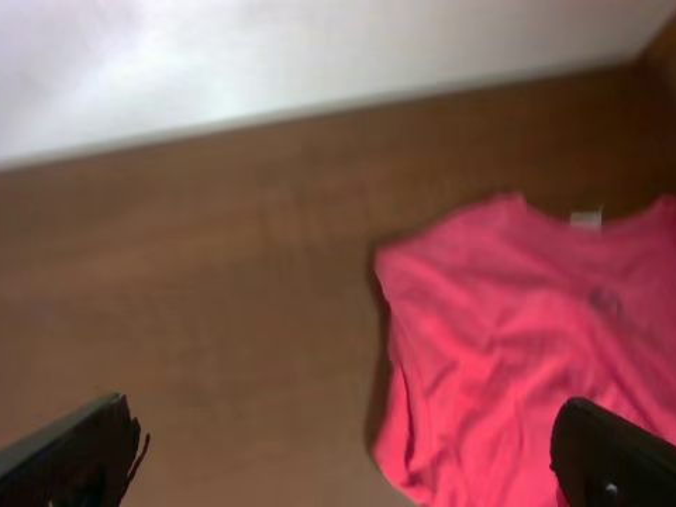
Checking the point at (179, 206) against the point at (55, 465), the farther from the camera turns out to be the point at (179, 206).
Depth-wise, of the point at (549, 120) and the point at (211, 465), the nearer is the point at (211, 465).
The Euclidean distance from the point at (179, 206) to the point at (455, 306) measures 28.3cm.
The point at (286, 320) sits 41.8cm from the camera.
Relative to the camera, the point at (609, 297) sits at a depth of 43.2cm.
